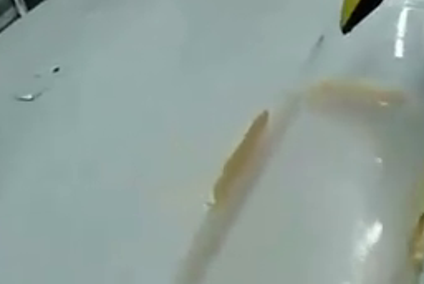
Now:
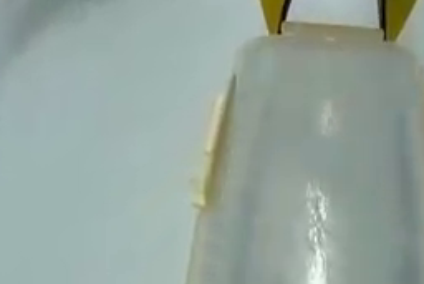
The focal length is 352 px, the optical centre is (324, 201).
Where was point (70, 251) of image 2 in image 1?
[205, 35]
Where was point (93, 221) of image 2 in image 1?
[227, 25]
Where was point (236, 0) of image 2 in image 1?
out of view
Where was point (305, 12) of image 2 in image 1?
out of view
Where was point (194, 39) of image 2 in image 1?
out of view
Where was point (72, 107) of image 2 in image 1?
out of view
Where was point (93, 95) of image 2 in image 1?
out of view
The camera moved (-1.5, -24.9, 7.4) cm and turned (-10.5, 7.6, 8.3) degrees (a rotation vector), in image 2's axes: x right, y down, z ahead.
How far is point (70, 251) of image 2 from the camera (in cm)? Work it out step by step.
Same point in image 1: (205, 35)
Lens distortion: too large to triangulate
Depth by eye ≈ 20.4 cm
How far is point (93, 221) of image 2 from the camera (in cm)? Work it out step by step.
Same point in image 1: (227, 25)
Lens distortion: too large to triangulate
Depth by eye ≈ 21.5 cm
